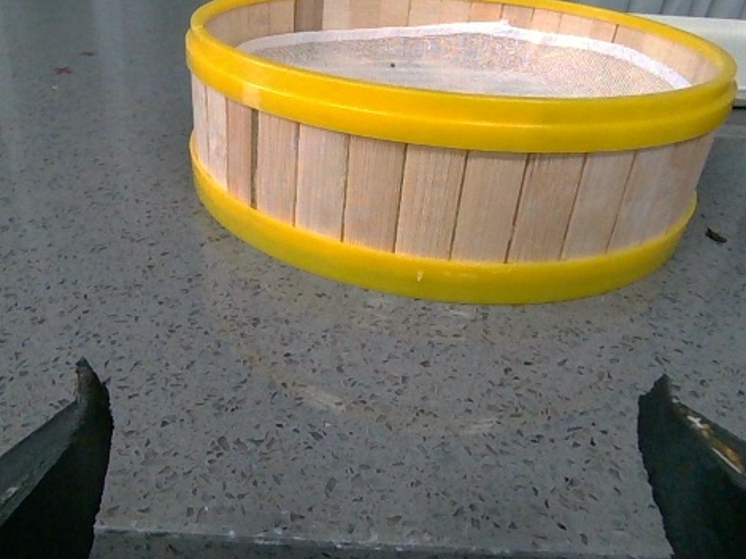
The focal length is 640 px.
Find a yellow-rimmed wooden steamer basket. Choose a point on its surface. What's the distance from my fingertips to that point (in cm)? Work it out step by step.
Where the fingertips would meet: pixel (367, 414), depth ≈ 10.2 cm
Yellow-rimmed wooden steamer basket: pixel (424, 192), depth ≈ 19.4 cm
Forward = object depth - fingertip depth = 19.4 - 10.2 = 9.2 cm
Right of the fingertips ≈ 2.6 cm
Down from the fingertips ≈ -4.8 cm
Distance = sqrt(forward^2 + right^2 + down^2) = sqrt(9.2^2 + 2.6^2 + (-4.8)^2) = 10.7 cm
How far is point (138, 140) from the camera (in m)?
0.326
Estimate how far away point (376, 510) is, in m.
0.142
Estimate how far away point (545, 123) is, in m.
0.180
